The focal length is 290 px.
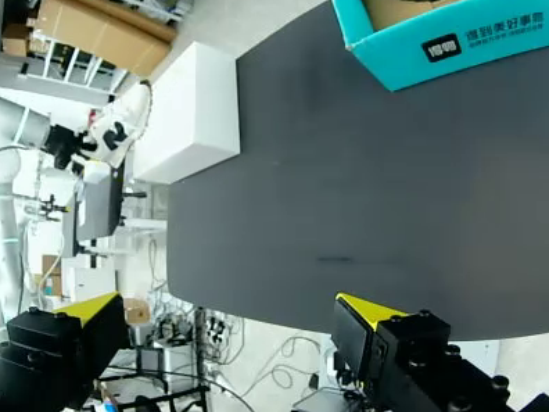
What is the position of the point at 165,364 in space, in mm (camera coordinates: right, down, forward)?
(-733, 1141, 1769)

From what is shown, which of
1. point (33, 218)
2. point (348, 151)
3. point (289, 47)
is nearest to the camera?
point (348, 151)

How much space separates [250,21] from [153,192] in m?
1.68

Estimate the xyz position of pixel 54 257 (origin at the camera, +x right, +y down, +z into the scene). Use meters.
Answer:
(-3.057, 0.769, 3.248)

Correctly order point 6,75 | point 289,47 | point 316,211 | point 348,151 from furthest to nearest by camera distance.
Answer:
point 6,75 > point 289,47 > point 316,211 > point 348,151

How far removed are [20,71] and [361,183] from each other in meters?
5.43

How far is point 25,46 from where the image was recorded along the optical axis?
108.45 inches

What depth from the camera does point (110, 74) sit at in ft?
14.08

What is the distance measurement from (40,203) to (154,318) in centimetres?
152.0

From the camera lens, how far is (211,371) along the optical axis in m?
1.92

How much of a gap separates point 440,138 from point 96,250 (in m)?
3.41

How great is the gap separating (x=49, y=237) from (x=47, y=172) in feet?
3.14

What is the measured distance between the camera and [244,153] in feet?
2.36

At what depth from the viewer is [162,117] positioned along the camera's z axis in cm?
75.7

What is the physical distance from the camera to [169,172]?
83.9cm

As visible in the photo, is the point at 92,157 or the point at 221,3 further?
the point at 221,3

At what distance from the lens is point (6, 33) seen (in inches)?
93.52

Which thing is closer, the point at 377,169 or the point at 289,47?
the point at 377,169

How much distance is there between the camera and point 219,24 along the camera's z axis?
2346 millimetres

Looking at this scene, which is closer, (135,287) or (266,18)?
(266,18)

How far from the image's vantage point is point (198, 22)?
103.89 inches

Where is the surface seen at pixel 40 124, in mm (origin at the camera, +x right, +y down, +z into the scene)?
(-572, -203, 537)

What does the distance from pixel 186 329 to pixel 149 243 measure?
1199mm
